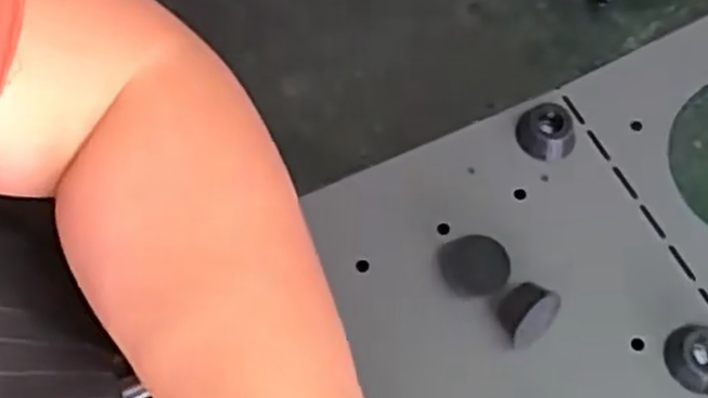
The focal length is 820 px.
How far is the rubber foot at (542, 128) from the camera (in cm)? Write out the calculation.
Edge pixels: (515, 131), (575, 131)
True size: about 2.6 cm
Size in pixels = 575 - 515 = 60 px
Depth = focal length * true size / size in pixels = 820 * 2.6 / 60 = 35.5 cm
